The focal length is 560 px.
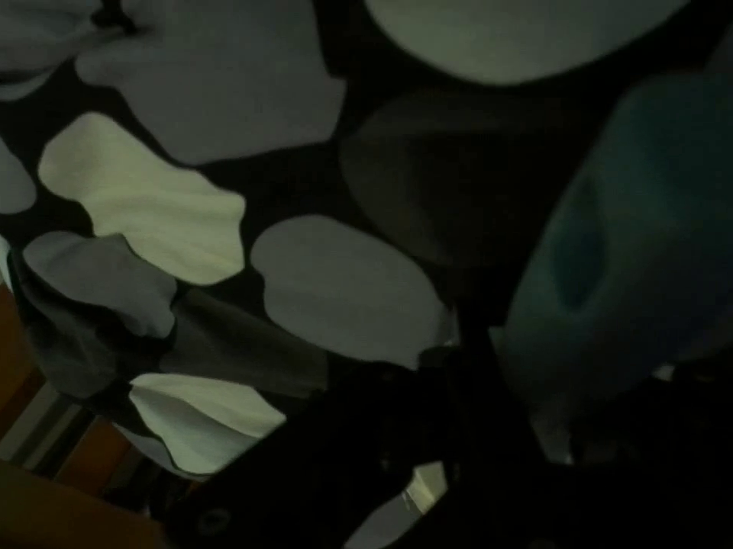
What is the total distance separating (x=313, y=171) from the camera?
190 millimetres

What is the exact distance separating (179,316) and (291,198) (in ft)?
0.453

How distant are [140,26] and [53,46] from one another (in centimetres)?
4.0

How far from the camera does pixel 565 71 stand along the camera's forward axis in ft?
0.469

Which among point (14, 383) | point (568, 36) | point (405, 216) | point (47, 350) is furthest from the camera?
point (14, 383)

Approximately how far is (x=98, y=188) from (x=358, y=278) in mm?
118

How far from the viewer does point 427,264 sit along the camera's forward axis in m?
0.202

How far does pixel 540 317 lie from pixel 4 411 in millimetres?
517

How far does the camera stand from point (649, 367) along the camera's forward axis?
92 mm

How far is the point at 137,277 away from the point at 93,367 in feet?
0.366

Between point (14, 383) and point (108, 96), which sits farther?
point (14, 383)

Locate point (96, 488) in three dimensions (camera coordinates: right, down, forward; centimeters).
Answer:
(-22.4, 17.9, 48.1)

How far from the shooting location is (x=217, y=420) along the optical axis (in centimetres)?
37.2

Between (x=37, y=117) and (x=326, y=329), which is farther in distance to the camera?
(x=326, y=329)

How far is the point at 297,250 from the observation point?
223 millimetres

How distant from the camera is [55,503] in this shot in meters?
0.463

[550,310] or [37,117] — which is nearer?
[550,310]

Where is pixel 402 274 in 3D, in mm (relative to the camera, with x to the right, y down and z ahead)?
(14, 0, 210)

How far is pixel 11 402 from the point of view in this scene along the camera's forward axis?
0.492 metres

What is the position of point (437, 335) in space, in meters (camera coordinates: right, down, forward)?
(0.029, 0.024, 0.223)

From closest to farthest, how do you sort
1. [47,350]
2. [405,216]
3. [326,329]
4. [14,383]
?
[405,216]
[326,329]
[47,350]
[14,383]

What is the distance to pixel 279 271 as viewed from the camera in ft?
0.778

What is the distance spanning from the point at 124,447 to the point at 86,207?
31.4 centimetres
